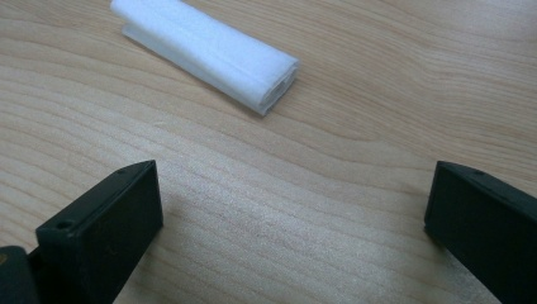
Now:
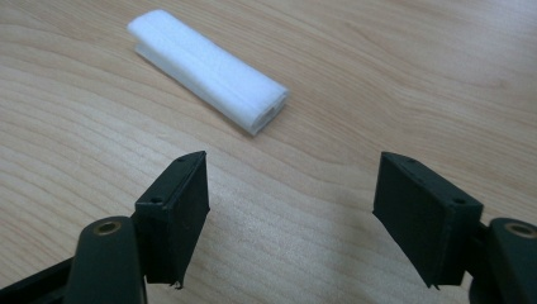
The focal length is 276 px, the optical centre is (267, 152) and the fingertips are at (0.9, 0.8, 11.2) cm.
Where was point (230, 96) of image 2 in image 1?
[232, 72]
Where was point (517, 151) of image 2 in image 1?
out of view
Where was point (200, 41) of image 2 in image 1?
[194, 13]
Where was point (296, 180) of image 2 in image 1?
[317, 162]
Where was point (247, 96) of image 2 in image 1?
[252, 70]
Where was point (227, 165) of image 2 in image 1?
[235, 151]
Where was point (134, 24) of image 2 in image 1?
[118, 2]
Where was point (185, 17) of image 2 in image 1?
out of view
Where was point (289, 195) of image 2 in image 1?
[310, 180]
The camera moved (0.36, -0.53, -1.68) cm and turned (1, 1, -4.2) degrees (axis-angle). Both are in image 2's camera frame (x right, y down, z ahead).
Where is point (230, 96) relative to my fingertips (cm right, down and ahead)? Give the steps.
In image 1: (232, 72)
Lens distortion: small
Corrected for the turn = (232, 72) rotated by (-1, -1, 4.2) degrees = (233, 75)
Parallax in y = 75 - 96 = -21 px
Pixels from centre = 75 - 152 = -77 px
Depth = (focal length * move down - pixels from centre * move ahead) / parallax = (276 * (-0.53) - (-77) * (-1.68)) / (-21) = (-146.28 - 129.36) / (-21) = -275.64 / (-21) = 13.1 cm
Right of the camera = (x - centre x) * depth / focal length = (230 - 267) * 13.1 / 276 = -1.8 cm
Down from the camera = (y - centre y) * depth / focal length = (96 - 152) * 13.1 / 276 = -2.7 cm
From the fingertips = (right, down, depth) - fingertips = (-1.8, -2.7, 13.1) - (0.9, 0.8, 11.2) = (-2.7, -3.5, 1.9) cm
Would closing now pinch that exact spot? no
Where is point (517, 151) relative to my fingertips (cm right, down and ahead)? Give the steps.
In image 1: out of view, so can't triangulate
Depth ≈ 13.1 cm
Right of the camera = (x - centre x) * depth / focal length = (517 - 267) * 13.1 / 276 = 11.9 cm
Down from the camera = (y - centre y) * depth / focal length = (151 - 152) * 13.1 / 276 = 0.0 cm
From the fingertips = (right, down, depth) - fingertips = (11.9, 0.0, 13.1) - (0.9, 0.8, 11.2) = (11.0, -0.8, 1.9) cm
Would closing now pinch that exact spot? no
